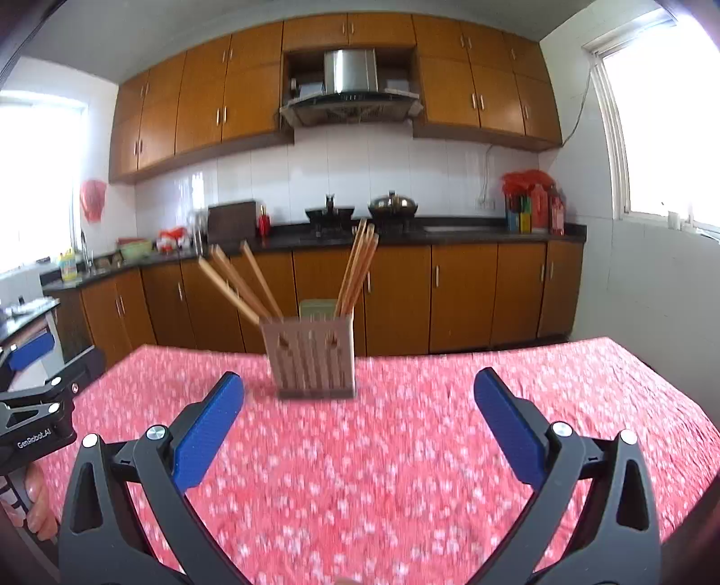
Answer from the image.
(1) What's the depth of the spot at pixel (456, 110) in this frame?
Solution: ~1.39 metres
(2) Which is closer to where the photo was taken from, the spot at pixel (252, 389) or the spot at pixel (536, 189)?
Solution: the spot at pixel (252, 389)
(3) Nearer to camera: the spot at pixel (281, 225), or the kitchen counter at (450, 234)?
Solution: the kitchen counter at (450, 234)
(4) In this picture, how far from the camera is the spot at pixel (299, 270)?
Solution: ~1.46 metres
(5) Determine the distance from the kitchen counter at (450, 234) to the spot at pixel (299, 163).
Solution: ~1.17 metres
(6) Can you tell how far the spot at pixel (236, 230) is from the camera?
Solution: ~1.86 metres
